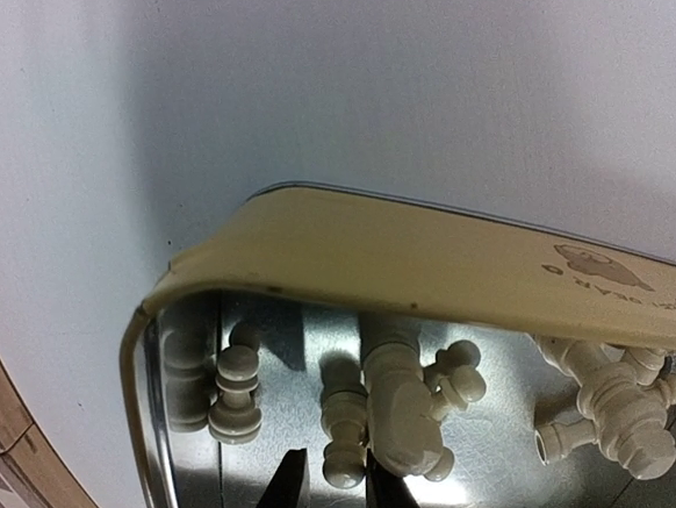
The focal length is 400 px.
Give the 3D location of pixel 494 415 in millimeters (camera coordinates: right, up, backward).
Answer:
(52, -54, -119)

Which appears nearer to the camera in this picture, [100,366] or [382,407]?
[382,407]

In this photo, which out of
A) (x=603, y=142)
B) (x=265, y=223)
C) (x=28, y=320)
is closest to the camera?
(x=265, y=223)

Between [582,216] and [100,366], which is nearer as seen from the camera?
[582,216]

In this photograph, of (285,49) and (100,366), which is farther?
(100,366)

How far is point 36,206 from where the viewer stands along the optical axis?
0.336 feet

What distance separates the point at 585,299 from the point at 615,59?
2.92 inches

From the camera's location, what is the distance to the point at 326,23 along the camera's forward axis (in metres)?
0.08

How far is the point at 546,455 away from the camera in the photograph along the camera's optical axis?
0.355 feet

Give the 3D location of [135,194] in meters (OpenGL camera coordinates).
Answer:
(-0.056, 0.017, -0.101)

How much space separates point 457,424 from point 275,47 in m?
0.12

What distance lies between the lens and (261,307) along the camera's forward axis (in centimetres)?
10.5

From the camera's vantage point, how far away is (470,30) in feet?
0.27

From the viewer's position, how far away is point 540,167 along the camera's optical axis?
0.09 meters

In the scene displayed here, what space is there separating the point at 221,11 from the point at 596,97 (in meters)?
0.10

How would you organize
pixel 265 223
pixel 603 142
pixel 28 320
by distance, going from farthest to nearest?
pixel 28 320 > pixel 603 142 > pixel 265 223

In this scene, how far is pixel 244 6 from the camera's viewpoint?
0.08m

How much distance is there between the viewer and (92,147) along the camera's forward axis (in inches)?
3.78

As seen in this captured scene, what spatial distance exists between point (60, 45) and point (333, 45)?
8.0cm

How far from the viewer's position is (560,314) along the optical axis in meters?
0.05

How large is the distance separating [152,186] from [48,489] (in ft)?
0.52

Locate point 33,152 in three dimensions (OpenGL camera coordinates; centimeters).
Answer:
(-9.5, 3.2, -9.7)

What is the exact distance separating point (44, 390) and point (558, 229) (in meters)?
0.20
